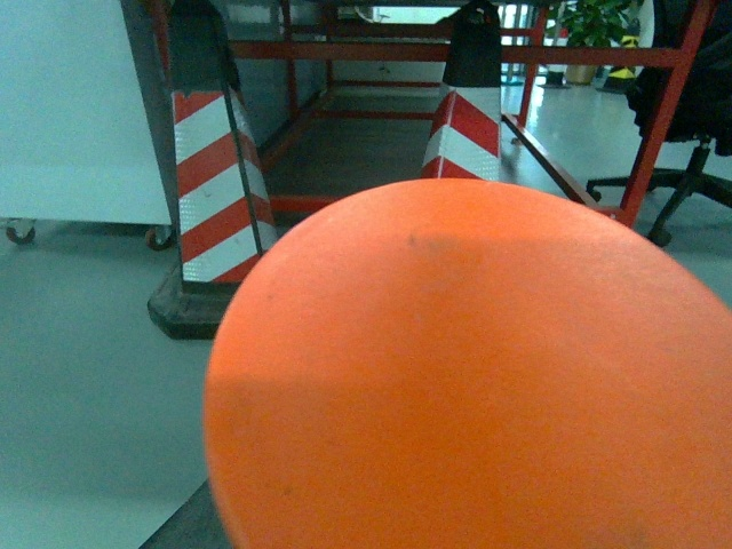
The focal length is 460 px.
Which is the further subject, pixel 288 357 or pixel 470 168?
pixel 470 168

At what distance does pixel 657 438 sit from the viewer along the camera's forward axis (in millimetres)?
65

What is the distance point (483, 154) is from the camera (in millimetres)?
976

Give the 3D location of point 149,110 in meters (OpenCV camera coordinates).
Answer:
(-0.576, -0.450, 1.175)

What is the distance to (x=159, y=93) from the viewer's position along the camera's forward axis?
3.933 ft

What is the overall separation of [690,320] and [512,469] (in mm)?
41

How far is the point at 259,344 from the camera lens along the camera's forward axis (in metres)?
0.078

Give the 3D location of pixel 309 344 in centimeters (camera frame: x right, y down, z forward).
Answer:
(-1.1, 1.0, 7.7)

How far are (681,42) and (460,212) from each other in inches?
53.93

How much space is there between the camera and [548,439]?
6.5 centimetres

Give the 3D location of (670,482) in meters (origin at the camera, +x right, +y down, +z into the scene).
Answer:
(0.040, 0.027, 0.062)

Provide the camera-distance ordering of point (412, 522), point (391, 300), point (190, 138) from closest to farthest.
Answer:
point (412, 522) → point (391, 300) → point (190, 138)

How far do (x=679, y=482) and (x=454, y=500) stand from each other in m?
0.031

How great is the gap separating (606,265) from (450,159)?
934mm

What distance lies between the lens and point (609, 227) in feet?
0.305

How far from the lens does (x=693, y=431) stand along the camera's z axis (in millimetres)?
65

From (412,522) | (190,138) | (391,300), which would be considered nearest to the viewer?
(412,522)

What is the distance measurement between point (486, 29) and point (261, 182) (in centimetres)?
57.0

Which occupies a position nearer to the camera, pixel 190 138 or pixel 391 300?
pixel 391 300

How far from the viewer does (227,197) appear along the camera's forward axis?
97.2cm

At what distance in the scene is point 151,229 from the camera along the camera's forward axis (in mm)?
1389

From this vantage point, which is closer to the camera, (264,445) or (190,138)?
(264,445)
